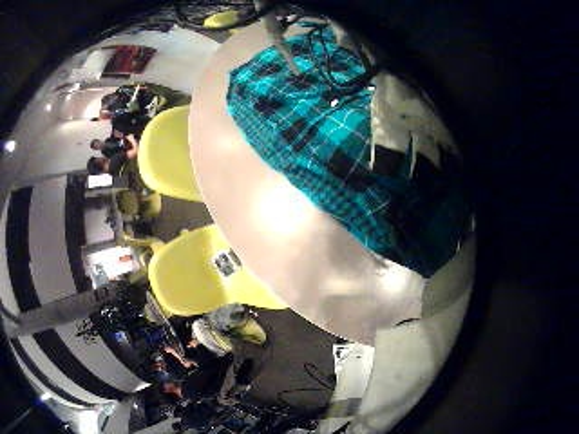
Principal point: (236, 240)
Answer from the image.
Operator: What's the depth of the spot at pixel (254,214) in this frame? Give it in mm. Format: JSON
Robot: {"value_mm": 231}
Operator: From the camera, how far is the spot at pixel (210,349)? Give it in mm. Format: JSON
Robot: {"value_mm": 1005}
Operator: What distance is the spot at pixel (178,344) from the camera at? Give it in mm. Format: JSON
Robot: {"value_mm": 1173}
